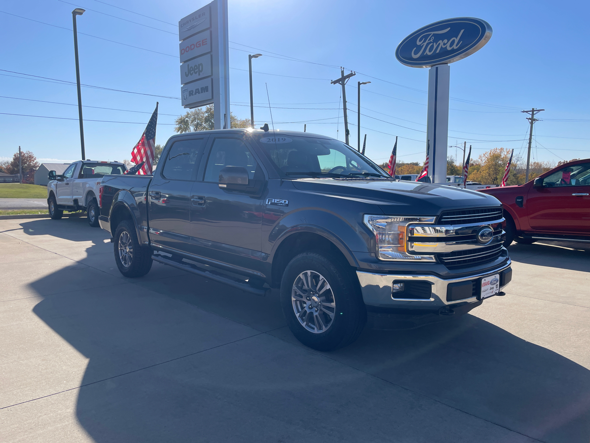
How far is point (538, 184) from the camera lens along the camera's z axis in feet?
27.5

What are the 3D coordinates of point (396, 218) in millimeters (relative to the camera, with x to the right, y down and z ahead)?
(792, -21, 3344)

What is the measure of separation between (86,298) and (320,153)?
11.2 feet

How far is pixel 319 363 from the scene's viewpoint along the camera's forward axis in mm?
3564

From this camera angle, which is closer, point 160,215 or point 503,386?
point 503,386

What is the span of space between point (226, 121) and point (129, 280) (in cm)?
777

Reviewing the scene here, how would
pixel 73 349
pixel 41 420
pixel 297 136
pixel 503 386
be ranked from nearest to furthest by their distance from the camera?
1. pixel 41 420
2. pixel 503 386
3. pixel 73 349
4. pixel 297 136

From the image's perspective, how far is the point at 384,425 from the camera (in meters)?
2.67

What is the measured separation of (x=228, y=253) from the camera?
4598 mm

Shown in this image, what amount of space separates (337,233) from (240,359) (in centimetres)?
133

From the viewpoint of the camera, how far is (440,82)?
16172 millimetres

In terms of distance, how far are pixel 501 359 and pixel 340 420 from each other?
173cm

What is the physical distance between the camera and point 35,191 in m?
44.7

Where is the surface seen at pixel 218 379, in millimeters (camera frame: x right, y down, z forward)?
(-576, 1189, 3238)

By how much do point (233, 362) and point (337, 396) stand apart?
3.18 feet

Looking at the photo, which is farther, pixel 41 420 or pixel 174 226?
pixel 174 226

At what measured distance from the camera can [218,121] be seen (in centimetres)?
1370

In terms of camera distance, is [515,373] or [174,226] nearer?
[515,373]

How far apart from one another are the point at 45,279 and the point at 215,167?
3.39 metres

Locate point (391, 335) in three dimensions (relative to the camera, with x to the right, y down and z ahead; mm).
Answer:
(947, 1118, 4227)

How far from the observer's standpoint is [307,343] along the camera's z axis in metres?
3.84

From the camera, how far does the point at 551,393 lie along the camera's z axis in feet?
10.1

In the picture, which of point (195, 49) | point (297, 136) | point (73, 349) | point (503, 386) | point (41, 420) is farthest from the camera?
point (195, 49)
